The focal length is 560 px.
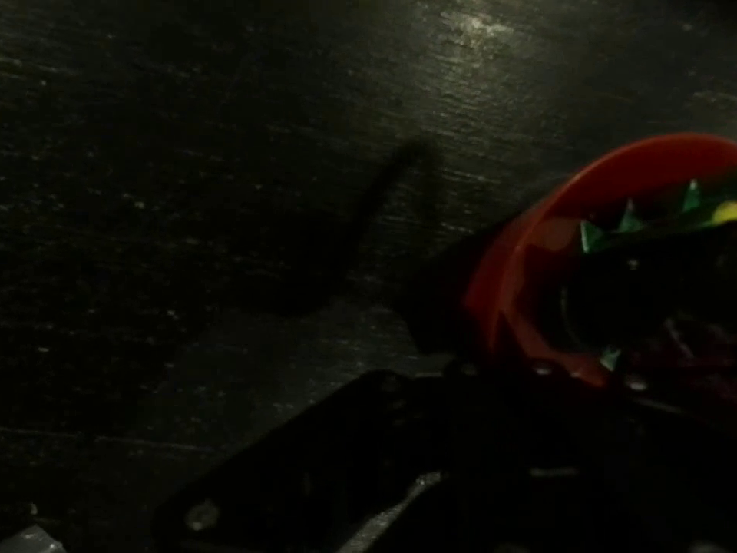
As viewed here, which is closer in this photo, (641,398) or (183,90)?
(641,398)

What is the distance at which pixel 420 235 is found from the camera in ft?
0.628

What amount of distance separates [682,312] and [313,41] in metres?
0.134

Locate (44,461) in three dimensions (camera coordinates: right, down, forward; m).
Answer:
(-0.100, 0.057, 0.175)

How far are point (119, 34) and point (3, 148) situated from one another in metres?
0.048

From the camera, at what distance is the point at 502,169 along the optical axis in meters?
0.195

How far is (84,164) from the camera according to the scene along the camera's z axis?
0.563ft

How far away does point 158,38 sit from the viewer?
0.567 ft

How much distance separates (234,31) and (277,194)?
0.052 metres

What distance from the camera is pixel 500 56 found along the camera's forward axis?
0.629ft

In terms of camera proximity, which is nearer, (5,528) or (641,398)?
(641,398)

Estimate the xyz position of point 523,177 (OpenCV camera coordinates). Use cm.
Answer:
(5.4, -3.5, 19.6)

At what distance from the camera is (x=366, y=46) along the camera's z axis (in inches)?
7.23

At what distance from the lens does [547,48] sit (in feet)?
0.638

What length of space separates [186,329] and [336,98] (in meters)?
0.089

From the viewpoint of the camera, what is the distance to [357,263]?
0.188 meters
